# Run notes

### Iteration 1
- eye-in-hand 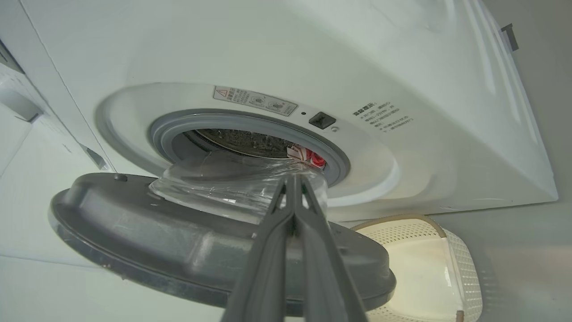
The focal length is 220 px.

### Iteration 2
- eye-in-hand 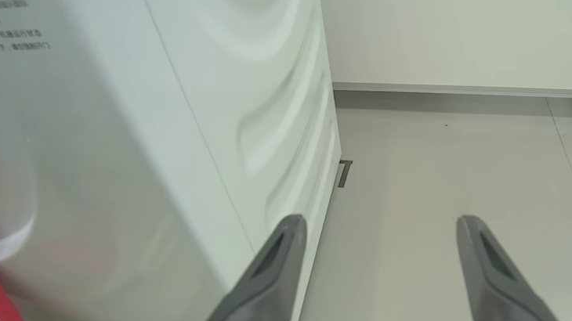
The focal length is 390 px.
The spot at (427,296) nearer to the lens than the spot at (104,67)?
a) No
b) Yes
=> a) No
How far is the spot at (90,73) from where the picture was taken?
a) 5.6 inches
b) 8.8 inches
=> b) 8.8 inches
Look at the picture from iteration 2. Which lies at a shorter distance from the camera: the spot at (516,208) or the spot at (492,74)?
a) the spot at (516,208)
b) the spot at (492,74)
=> a) the spot at (516,208)
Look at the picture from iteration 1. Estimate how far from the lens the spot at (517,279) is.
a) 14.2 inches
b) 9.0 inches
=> a) 14.2 inches
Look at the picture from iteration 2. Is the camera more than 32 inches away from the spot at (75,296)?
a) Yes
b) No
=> b) No
